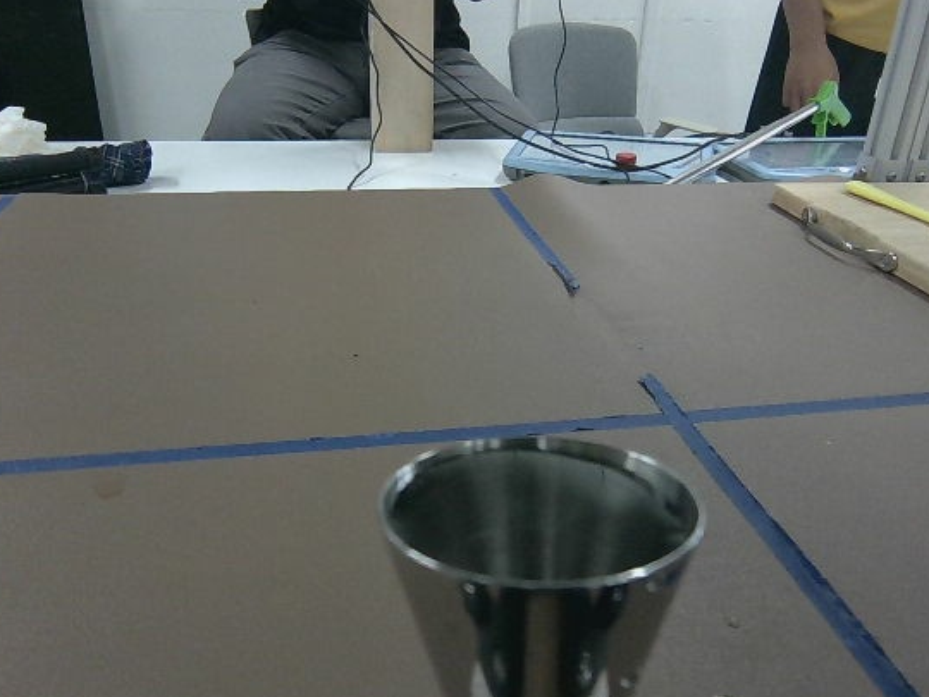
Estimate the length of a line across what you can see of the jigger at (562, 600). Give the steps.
True size: about 5.2 cm
Opposite edges: (408, 600), (670, 600)
Size in pixels = 670 - 408 = 262 px
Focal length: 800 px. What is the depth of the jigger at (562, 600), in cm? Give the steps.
Distance = focal length * true size / size in pixels = 800 * 5.2 / 262 = 15.9 cm
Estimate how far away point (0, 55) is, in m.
2.09
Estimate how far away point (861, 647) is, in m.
0.25
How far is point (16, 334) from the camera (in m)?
0.43
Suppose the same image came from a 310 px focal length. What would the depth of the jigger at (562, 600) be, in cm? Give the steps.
Distance = focal length * true size / size in pixels = 310 * 5.2 / 262 = 6.2 cm
